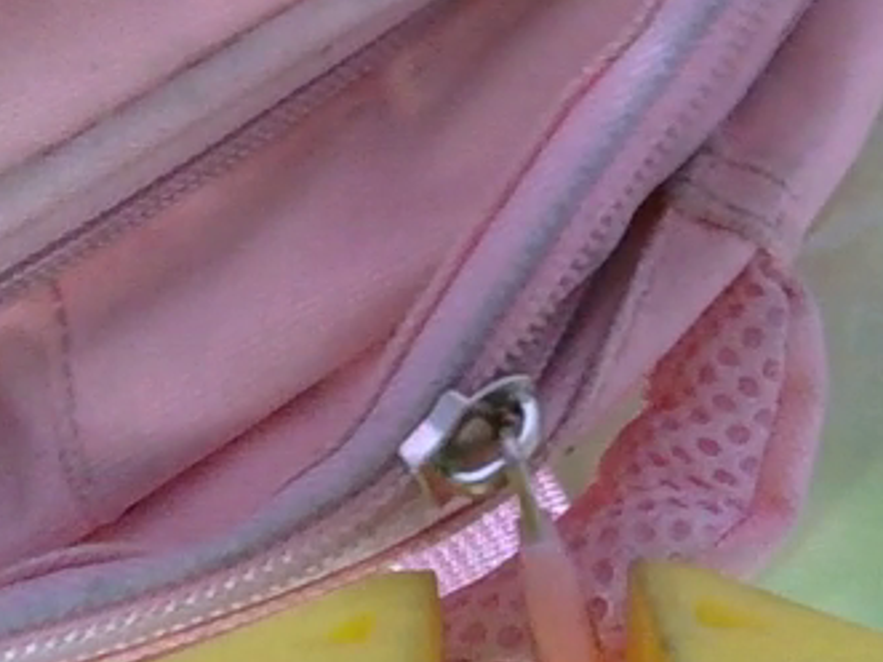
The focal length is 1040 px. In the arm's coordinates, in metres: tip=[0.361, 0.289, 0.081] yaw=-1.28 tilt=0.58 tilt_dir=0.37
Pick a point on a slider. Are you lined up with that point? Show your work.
Slider: pixel (473, 439)
Going straight down, the gripper lands at: (532, 610)
Error right in the image ≈ -0.006 m
Error up in the image ≈ 0.015 m
Image right, in the arm's axes = (cos(yaw), sin(yaw)) = (cos(-1.28), sin(-1.28)) = (0.287, -0.958)
Image up, in the arm's axes = (-sin(yaw), cos(yaw)) = (0.958, 0.287)
Move = error right × image right + error up × image up = -0.006 × (0.287, -0.958) + 0.015 × (0.958, 0.287) = (0.013, 0.010) m
New position = tip + move = (0.361, 0.289) + (0.013, 0.010) = (0.374, 0.299) m
Length of the move = √(0.013² + 0.010²) = 0.016 m
Lined up (within 0.02 m)? 0.016 < 0.02, so yes
